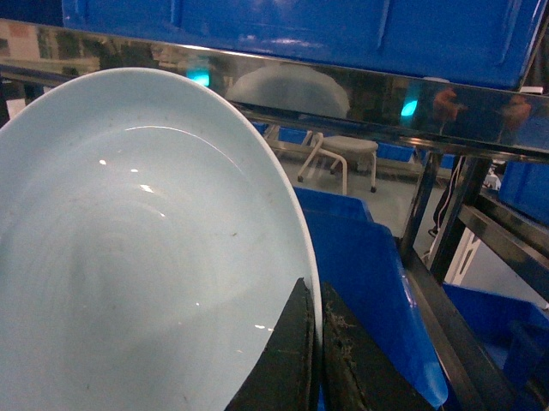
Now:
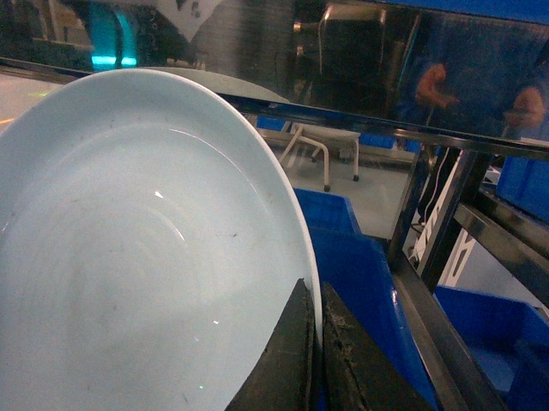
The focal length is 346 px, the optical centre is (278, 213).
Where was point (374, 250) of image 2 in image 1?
[384, 234]
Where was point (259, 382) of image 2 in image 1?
on the gripper
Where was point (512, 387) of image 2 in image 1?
[507, 363]
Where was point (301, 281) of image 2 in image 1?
on the gripper
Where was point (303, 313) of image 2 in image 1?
on the gripper
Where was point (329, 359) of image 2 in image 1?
on the gripper
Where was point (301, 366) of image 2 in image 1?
on the gripper
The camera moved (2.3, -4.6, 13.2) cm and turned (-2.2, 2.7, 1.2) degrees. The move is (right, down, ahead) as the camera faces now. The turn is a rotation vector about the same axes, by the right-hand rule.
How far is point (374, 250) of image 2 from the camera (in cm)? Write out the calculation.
In image 1: (384, 234)
Lens distortion: small
With the camera's turn undone = (384, 234) rotated by (2.2, -2.7, -1.2) degrees = (367, 218)
Disparity in y = 218 - 250 = -32 px
Pixels from centre = 218 - 213 = 5 px
Depth = (focal length * move down - pixels from centre * move ahead) / disparity = (346 * (-4.6) - 5 * 13.2) / (-32) = (-1591.6 - 66) / (-32) = -1657.6 / (-32) = 51.8 cm
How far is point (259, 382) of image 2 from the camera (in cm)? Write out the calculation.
In image 1: it moves with the camera, so can't triangulate
Depth by eye: about 6.5 cm
